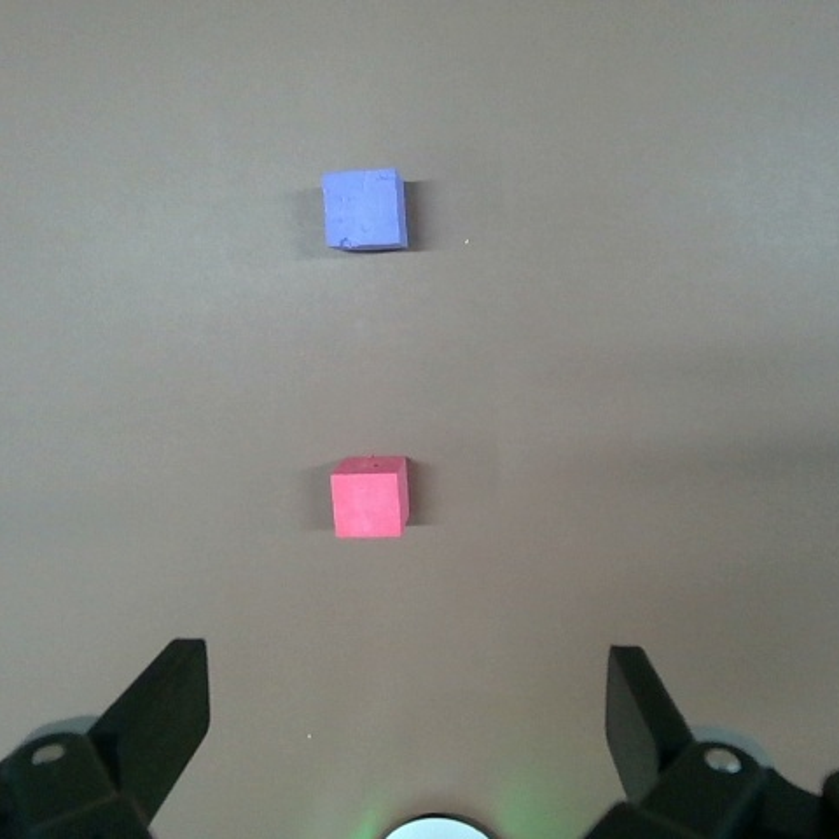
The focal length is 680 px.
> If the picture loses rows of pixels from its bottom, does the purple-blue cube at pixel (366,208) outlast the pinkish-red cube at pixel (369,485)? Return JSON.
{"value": "yes"}
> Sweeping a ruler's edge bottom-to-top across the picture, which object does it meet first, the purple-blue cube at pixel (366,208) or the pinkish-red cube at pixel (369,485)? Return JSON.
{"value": "the pinkish-red cube"}
